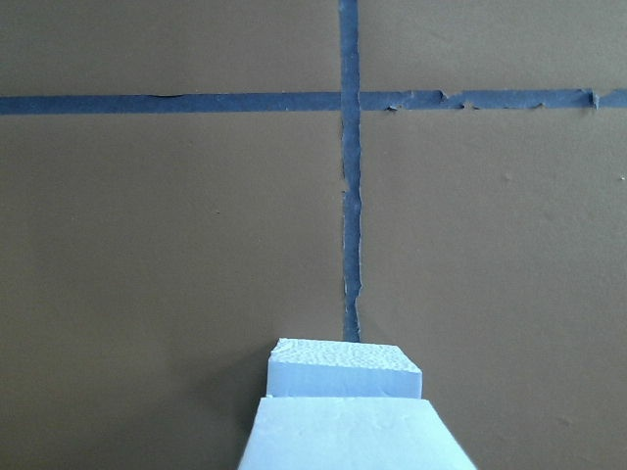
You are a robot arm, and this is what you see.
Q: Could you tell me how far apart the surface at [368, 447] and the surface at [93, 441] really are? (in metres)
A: 0.165 m
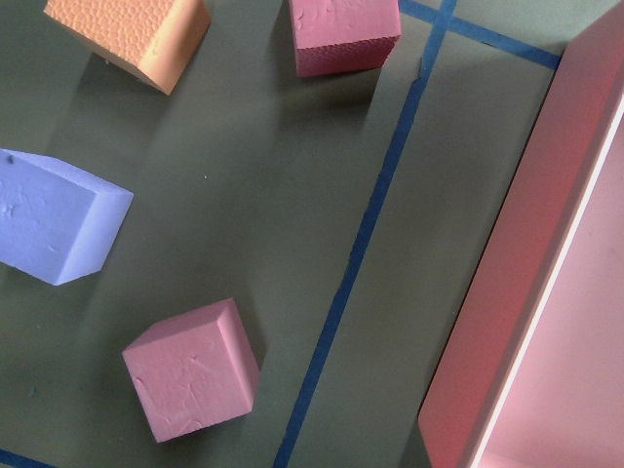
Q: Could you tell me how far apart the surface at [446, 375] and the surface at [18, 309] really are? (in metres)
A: 0.301 m
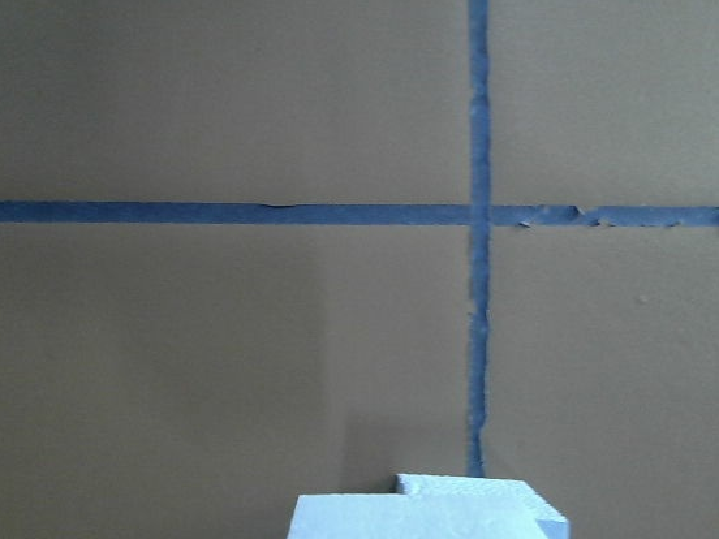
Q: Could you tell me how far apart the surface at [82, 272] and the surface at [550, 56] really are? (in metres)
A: 0.243 m
